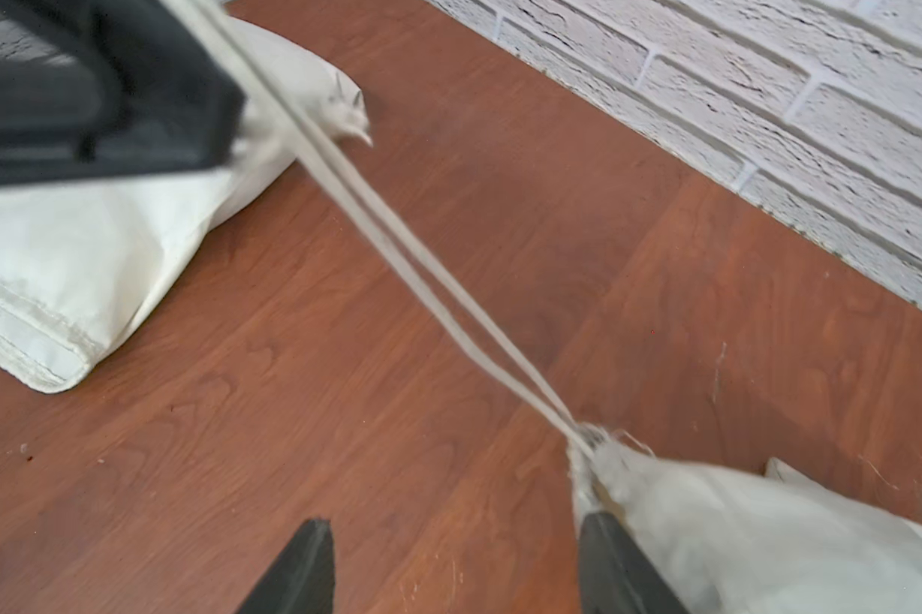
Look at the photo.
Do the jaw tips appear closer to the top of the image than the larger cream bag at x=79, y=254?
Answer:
no
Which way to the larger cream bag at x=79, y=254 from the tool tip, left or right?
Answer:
left
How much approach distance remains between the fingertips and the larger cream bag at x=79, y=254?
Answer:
around 23.4 centimetres
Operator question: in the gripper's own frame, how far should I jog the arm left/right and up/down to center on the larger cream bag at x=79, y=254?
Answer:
25.3 centimetres to the left; 5.9 centimetres down
